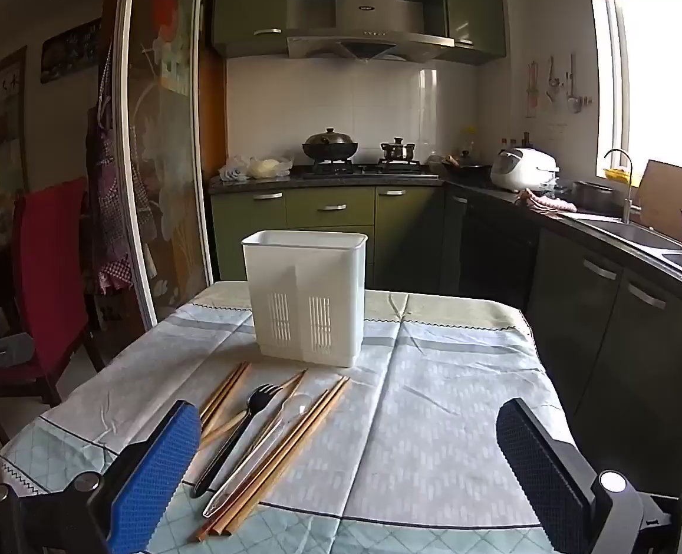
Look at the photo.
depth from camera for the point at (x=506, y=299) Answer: 1.33 m.
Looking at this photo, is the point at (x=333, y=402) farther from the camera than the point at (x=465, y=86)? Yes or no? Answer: No.
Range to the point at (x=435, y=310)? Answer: 0.59 m.
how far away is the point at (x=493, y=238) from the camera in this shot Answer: 1.41 m.
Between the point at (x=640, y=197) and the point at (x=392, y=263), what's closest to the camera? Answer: The point at (x=640, y=197).
